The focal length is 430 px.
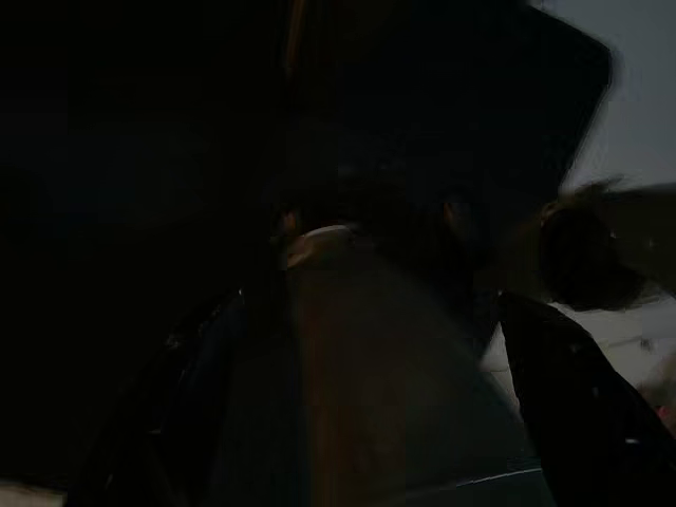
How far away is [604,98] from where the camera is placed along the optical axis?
529 mm

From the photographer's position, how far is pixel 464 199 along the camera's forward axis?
1.663 feet

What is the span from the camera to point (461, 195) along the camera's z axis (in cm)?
50.7

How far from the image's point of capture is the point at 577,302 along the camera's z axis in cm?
29.8

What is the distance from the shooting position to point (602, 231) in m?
0.26

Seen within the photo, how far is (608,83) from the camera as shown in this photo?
52.7 centimetres

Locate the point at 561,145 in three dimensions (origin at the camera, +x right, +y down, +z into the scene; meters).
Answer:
(0.269, -0.131, 0.524)

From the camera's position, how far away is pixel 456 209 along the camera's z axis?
503 millimetres

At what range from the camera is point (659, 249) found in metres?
0.23

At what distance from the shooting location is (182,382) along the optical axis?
73mm
